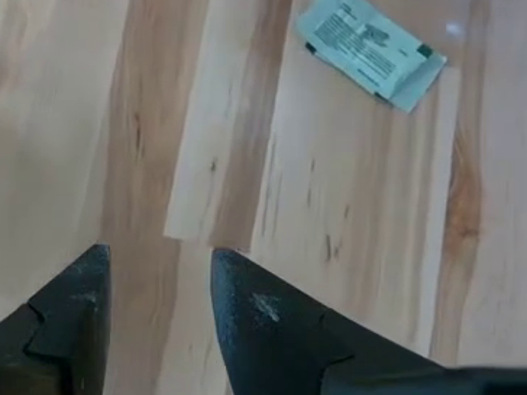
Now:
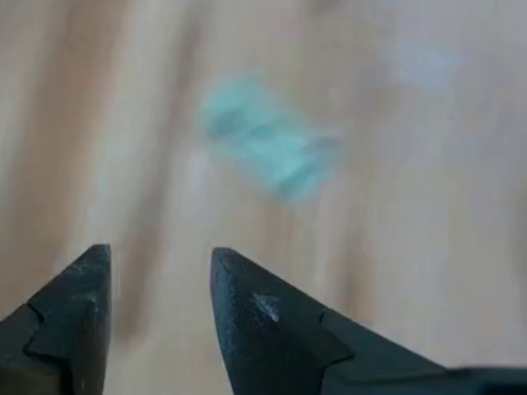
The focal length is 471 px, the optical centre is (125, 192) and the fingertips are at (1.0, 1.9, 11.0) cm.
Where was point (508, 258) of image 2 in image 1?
out of view
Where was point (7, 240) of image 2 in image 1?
[117, 165]
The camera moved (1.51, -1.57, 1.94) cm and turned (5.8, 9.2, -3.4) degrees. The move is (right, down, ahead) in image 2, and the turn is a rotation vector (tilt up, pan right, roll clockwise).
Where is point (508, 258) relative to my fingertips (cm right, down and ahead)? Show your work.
In image 1: out of view, so can't triangulate
Depth ≈ 23.5 cm
Right of the camera ≈ 19.4 cm
Down from the camera ≈ 3.4 cm
From the fingertips = (right, down, depth) - fingertips = (19.4, 3.4, 23.5) - (1.0, 1.9, 11.0) = (18.4, 1.5, 12.5) cm
If I closed now, would that point be between the fingertips? no
